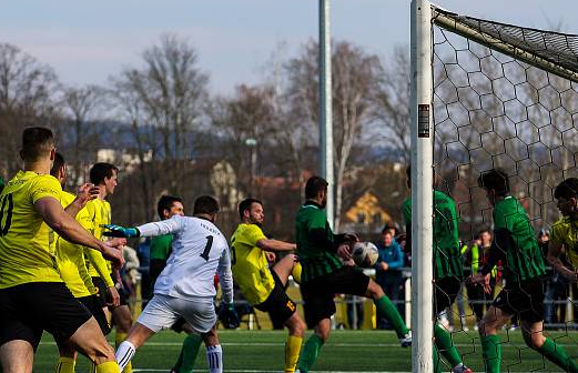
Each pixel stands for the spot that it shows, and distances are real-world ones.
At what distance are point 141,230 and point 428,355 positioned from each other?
2.16 m

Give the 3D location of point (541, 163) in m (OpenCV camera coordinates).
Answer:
(2.47, -0.22, 13.83)

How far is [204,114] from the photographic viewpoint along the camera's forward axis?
6923cm

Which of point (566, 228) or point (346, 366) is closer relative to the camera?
point (566, 228)

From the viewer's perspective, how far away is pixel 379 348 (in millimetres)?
19991

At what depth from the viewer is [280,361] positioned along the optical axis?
1729 centimetres

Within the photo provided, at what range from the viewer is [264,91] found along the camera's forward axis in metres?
67.5

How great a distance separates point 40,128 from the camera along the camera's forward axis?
26.2 feet

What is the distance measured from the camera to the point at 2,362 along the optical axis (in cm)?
766

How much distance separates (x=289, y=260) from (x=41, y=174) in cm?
923

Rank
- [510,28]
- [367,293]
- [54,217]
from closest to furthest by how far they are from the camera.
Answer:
[54,217] < [510,28] < [367,293]

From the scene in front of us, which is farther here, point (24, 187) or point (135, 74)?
point (135, 74)

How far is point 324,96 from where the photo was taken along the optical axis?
2542cm

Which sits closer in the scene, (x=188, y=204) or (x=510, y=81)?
(x=510, y=81)

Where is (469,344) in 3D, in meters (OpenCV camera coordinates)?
(2.51, 2.20, 19.60)

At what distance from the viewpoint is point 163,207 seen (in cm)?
1268

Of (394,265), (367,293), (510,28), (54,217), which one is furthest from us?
(394,265)

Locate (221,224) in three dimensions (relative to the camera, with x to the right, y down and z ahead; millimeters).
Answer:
(-3228, 1825, 67110)

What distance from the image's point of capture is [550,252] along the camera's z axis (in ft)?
37.9

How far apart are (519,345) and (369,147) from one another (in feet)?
147

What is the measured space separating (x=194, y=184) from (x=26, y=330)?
6540 cm

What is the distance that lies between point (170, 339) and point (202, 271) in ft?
38.1

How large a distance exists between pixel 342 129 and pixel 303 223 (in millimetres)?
50549
